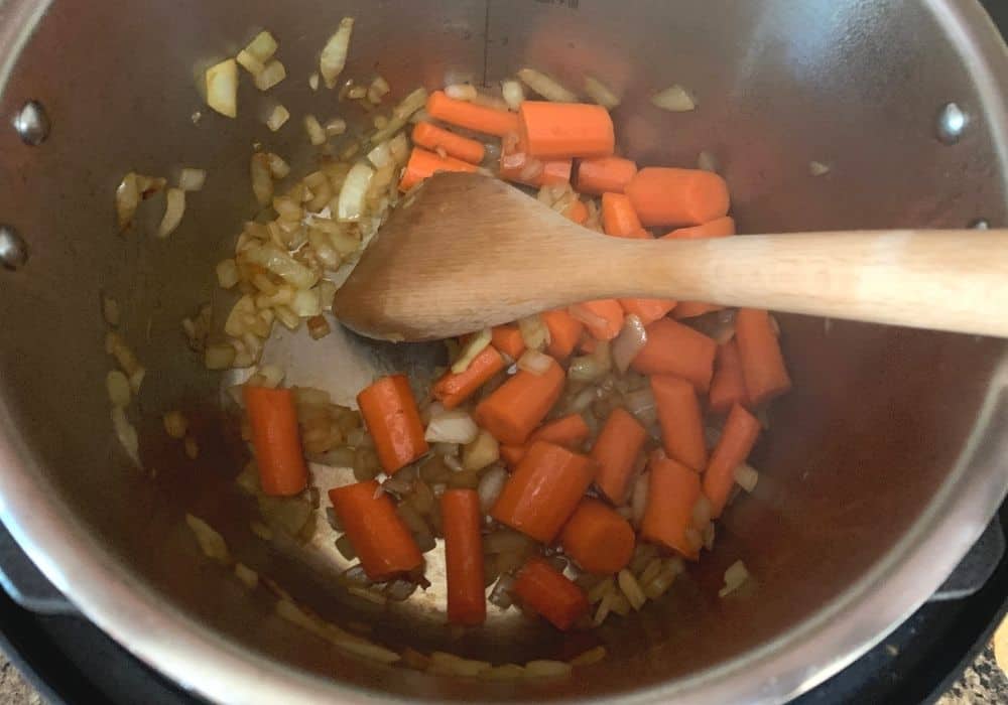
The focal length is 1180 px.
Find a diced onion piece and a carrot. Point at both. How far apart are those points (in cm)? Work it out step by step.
Diced onion piece: at (336, 52), depth ~ 34.3 cm
Carrot: at (464, 556), depth ~ 32.1 cm
Gap across the image ~ 14.7 cm
Depth gap = 34.3 - 32.1 = 2.2 cm
Straight-line distance = sqrt(gap across the image**2 + depth gap**2) = sqrt(14.7**2 + 2.2**2) = 14.9 cm
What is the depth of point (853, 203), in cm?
30.9
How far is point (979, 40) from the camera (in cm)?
27.3
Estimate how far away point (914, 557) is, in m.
0.24
